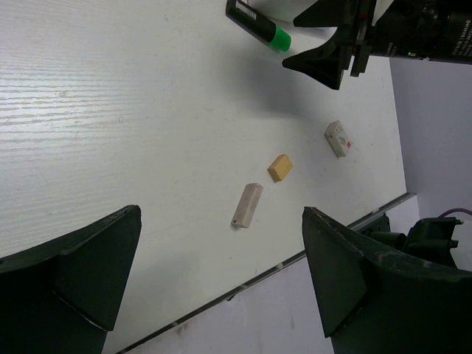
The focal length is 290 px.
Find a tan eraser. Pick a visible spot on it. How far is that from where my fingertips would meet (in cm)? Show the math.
Where the fingertips would meet: at (220, 212), depth ≈ 14.9 cm
Tan eraser: at (279, 167), depth ≈ 38.1 cm
Forward = object depth − fingertip depth = 38.1 − 14.9 = 23.2 cm
Right of the fingertips ≈ 7.0 cm
Down from the fingertips ≈ -3.3 cm
Total distance = √(forward² + right² + down²) = √(23.2² + 7.0² + (-3.3)²) = 24.5 cm
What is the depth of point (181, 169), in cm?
30.1
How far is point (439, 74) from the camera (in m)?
0.635
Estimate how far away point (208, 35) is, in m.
0.331
